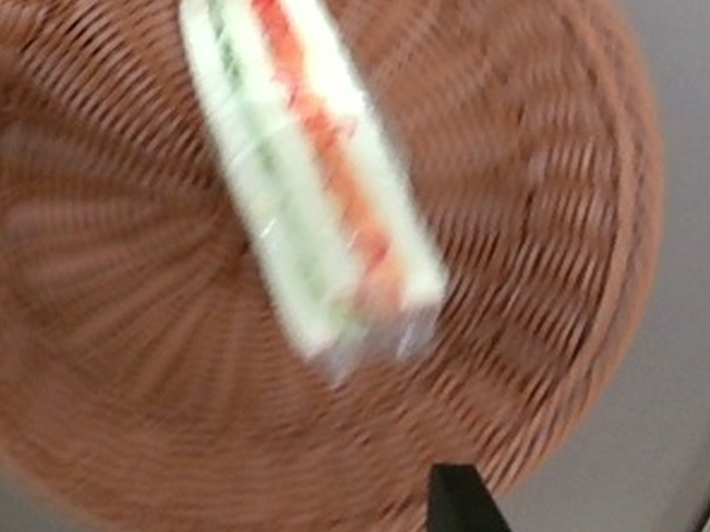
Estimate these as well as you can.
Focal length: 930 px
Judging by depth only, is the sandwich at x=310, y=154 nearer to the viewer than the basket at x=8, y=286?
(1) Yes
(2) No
1

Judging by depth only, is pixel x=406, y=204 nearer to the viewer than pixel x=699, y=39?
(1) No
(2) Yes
2

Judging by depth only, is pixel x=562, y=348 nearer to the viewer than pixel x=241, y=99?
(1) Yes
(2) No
2

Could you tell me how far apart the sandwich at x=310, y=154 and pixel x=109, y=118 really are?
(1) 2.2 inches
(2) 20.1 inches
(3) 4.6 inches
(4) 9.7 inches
3

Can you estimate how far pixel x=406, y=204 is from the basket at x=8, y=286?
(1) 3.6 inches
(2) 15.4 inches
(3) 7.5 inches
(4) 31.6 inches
3

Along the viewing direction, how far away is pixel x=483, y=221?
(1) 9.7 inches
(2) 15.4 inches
2

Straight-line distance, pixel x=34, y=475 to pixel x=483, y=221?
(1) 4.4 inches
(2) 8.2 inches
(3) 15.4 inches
2

